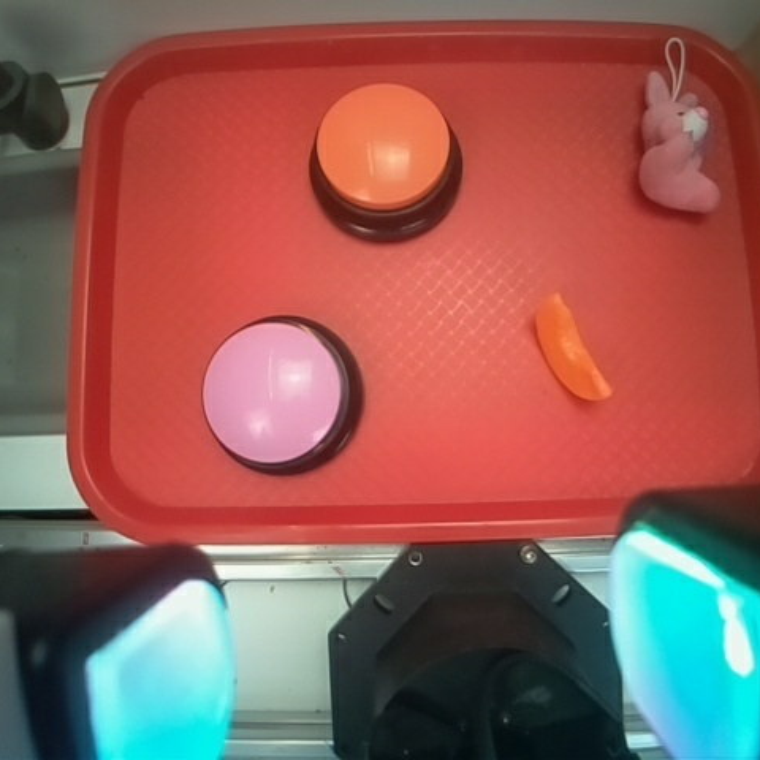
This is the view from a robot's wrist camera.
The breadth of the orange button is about 71 millimeters.
